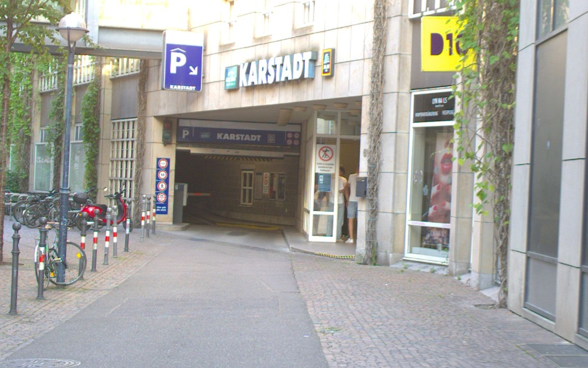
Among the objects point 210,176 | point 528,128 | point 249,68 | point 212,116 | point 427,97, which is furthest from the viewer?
point 210,176

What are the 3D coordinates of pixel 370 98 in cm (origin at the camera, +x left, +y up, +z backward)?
(-156, 173, -2932)

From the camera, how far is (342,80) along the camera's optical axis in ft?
97.2

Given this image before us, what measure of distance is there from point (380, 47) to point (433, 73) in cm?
184

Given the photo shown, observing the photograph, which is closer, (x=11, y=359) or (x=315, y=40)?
(x=11, y=359)

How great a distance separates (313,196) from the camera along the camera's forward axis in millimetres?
41015

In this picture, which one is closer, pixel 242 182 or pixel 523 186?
pixel 523 186

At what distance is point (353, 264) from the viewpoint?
26927 millimetres

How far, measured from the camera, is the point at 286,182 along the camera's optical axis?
45773mm

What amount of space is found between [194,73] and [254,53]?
269 centimetres

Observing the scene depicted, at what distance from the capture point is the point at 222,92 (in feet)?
120

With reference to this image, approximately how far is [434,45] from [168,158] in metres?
16.0

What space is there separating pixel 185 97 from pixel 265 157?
3822 mm

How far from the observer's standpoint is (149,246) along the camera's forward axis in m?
31.7

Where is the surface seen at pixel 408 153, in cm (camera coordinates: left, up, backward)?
(-214, 56, -2673)

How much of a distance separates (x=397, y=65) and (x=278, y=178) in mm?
19489

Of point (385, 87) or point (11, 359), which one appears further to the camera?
point (385, 87)

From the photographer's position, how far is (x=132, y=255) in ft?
93.1

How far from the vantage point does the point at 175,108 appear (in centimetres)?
4018

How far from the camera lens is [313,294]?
19528mm

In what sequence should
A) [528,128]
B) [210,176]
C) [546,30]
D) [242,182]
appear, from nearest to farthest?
1. [546,30]
2. [528,128]
3. [242,182]
4. [210,176]

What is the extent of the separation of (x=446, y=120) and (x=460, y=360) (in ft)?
45.8

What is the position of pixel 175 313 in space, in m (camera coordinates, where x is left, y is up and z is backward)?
(1.39, -1.51, -16.70)
